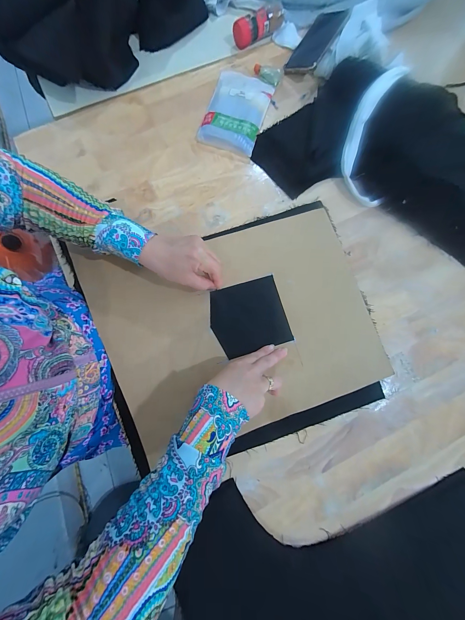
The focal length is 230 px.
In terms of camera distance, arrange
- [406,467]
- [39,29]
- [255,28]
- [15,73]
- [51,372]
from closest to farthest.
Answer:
[51,372], [406,467], [39,29], [255,28], [15,73]

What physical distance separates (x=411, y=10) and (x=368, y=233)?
543mm

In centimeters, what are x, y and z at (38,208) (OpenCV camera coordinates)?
(-24.1, -12.6, 28.9)

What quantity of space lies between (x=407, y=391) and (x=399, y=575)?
1.235ft

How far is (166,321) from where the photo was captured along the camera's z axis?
0.376 meters

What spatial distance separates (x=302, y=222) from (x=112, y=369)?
1.308 ft

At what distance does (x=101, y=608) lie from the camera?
169mm

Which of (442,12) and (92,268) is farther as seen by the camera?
(442,12)

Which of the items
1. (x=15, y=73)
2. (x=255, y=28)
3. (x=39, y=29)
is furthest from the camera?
(x=15, y=73)

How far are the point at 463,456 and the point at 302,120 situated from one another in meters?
0.640

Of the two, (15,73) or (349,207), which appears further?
(15,73)

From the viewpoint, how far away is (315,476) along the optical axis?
0.357 m

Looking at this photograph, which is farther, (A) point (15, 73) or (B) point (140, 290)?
(A) point (15, 73)

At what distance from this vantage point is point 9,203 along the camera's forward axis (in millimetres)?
264

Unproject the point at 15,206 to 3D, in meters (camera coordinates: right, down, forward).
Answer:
(-0.257, -0.122, 0.274)

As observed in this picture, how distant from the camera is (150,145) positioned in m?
0.457

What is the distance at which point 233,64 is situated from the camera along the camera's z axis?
1.600 ft

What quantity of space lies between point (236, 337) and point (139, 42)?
0.676 metres

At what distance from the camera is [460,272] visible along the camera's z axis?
41.6cm

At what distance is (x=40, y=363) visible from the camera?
21.3 cm

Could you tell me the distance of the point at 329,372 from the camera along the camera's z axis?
0.368 meters

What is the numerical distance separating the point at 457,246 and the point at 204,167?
18.81 inches

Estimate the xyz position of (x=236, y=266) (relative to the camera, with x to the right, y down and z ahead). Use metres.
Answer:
(0.007, -0.074, 0.396)
